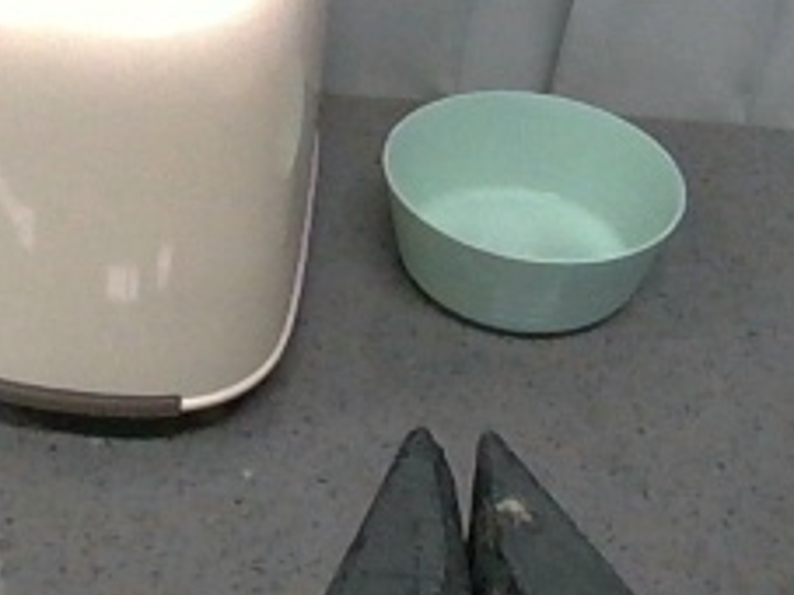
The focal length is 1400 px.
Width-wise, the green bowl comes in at 12 cm.
